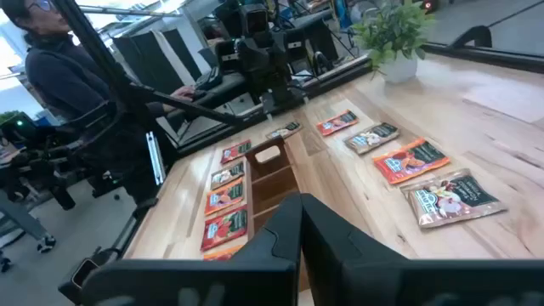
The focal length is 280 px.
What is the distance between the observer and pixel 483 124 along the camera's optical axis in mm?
363

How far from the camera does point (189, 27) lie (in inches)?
159.16

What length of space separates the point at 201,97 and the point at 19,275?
3059mm

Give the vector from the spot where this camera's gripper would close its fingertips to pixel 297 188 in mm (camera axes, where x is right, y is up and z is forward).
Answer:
(25, -30, 295)

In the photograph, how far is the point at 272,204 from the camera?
0.404m

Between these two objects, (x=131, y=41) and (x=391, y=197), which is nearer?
(x=391, y=197)

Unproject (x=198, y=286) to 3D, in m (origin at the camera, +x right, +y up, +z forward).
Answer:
(-0.010, -0.017, 0.036)

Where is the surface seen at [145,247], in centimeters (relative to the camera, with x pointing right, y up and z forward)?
(-21.8, -16.0, 47.3)

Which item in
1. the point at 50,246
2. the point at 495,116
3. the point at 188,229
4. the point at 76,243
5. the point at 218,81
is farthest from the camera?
the point at 50,246

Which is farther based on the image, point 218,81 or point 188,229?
point 218,81

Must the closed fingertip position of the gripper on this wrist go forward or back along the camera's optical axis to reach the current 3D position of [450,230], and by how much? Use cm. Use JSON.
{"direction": "forward", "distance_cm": 15.0}

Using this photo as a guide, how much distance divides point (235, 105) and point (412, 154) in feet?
2.896

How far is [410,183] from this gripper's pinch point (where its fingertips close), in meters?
0.275

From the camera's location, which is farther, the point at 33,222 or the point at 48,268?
the point at 33,222

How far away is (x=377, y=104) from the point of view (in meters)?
0.544

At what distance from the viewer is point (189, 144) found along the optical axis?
82.1 centimetres

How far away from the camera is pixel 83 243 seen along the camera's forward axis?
106.76 inches

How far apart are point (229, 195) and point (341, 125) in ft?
0.816

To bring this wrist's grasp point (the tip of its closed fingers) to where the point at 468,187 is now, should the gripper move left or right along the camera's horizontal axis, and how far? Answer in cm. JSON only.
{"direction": "right", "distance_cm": 19.5}

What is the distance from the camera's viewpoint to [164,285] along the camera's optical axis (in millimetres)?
37

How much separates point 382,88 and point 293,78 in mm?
288

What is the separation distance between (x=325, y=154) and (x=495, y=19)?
10.923 ft

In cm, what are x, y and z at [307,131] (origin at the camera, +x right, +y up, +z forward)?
(7.2, 4.9, 58.2)

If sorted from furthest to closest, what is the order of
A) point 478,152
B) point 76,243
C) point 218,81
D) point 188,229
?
point 76,243, point 218,81, point 188,229, point 478,152

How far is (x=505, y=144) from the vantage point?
318 millimetres

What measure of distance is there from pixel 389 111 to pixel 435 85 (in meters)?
0.101

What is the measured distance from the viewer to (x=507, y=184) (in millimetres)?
275
